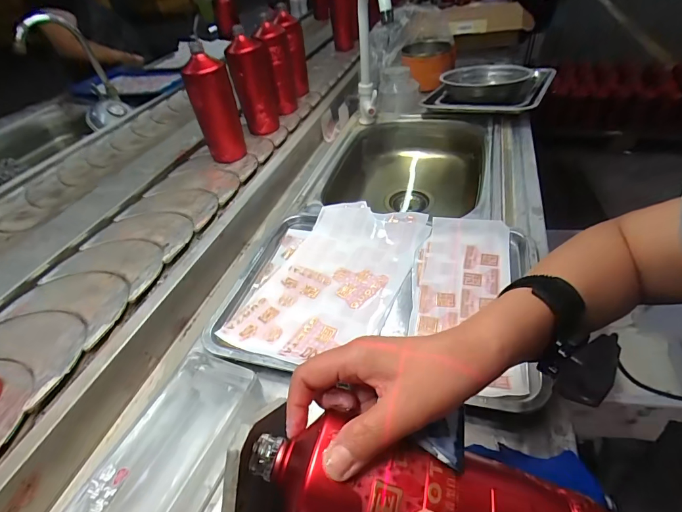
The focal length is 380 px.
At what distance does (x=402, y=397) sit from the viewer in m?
0.221

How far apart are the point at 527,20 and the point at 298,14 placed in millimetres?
1183

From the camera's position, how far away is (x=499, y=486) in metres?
0.230

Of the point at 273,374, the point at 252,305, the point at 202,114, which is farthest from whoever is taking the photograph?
the point at 202,114

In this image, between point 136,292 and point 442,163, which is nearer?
point 136,292

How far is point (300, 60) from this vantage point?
37.63 inches

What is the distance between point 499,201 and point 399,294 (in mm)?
267

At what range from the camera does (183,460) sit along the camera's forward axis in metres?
0.323

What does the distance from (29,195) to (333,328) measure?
0.720 m

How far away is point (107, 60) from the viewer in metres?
1.635

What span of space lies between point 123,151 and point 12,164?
22.1cm

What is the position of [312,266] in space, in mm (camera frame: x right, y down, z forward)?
(-42, 15, 550)

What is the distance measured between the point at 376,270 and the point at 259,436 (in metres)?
0.312

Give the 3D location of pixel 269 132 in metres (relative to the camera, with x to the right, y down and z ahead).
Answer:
(-0.169, -0.292, 0.896)

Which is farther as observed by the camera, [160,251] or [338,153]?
[338,153]

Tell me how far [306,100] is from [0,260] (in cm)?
76.8

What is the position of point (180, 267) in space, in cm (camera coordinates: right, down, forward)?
(-22.9, 1.6, 53.9)

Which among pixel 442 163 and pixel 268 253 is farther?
pixel 442 163

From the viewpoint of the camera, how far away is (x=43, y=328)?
0.491 metres

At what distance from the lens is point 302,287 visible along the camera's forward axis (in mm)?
522

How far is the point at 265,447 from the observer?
25.2cm

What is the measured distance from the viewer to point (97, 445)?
0.424 m

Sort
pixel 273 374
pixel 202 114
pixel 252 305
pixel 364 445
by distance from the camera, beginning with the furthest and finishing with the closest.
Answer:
pixel 202 114
pixel 252 305
pixel 273 374
pixel 364 445
